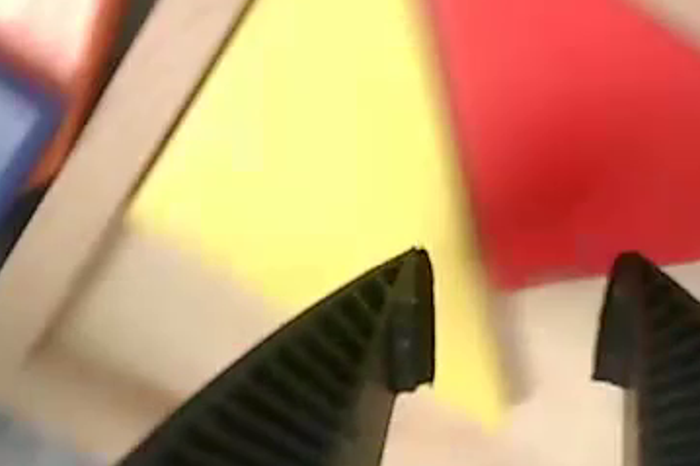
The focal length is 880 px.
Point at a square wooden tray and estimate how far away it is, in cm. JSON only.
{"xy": [98, 326], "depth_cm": 15.5}
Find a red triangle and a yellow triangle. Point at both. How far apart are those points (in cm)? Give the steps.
Red triangle: at (609, 139), depth: about 14.3 cm
Yellow triangle: at (307, 168), depth: about 14.3 cm
Difference across the image: about 4.9 cm
Depth difference = 14.3 - 14.3 = 0.0 cm
Total distance = sqrt(difference across the image^2 + depth difference^2) = sqrt(4.9^2 + 0.0^2) = 4.9 cm
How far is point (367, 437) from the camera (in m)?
0.100
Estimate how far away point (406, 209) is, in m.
0.146
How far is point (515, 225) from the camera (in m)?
0.148
